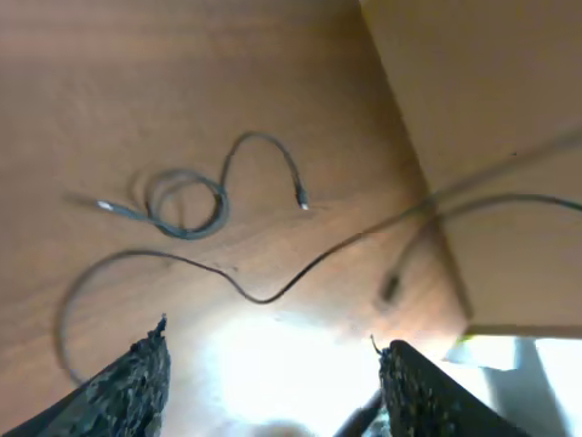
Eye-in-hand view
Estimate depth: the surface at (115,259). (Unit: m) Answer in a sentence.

The depth of the surface at (115,259) is 0.414 meters.

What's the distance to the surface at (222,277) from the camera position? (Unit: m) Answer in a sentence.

The surface at (222,277) appears at a camera distance of 0.497 meters.

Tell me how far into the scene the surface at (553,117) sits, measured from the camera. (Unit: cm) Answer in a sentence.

The surface at (553,117) is at a depth of 71.7 centimeters.

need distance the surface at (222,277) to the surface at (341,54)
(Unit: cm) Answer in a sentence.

The direct distance between the surface at (222,277) and the surface at (341,54) works out to 54.4 centimeters.

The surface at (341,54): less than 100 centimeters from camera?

yes

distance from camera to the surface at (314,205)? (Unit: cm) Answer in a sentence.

The distance from the camera to the surface at (314,205) is 64.5 centimeters.

